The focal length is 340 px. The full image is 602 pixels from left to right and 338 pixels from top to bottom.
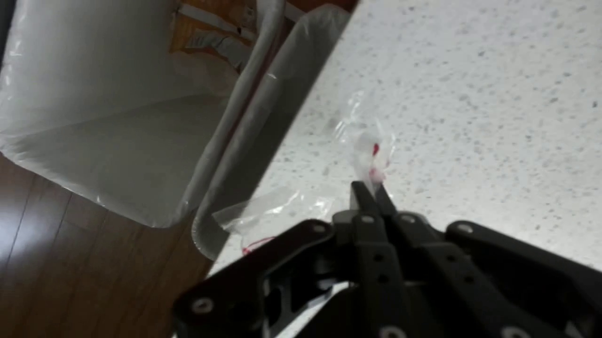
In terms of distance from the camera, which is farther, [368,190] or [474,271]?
[368,190]

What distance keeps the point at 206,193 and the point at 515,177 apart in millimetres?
366

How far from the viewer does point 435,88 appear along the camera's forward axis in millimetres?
206

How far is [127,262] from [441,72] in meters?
1.56

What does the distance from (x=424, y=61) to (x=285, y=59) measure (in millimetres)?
231

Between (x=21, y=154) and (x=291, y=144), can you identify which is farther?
(x=21, y=154)

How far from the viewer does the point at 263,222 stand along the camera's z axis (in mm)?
235

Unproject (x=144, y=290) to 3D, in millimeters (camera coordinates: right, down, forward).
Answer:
(-691, 523, 1494)

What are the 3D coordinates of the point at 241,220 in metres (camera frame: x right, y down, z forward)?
(-0.042, 0.034, 0.235)

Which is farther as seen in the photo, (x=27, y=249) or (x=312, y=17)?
(x=27, y=249)

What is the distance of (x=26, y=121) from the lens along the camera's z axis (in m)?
0.47

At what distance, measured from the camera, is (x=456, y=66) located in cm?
20.2

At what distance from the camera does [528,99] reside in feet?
0.68

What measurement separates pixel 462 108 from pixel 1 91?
1.740ft

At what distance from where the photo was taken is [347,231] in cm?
12.7

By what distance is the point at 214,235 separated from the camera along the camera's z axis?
19.92 inches

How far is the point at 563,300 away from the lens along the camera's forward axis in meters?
0.10

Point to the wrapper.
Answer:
[374,157]
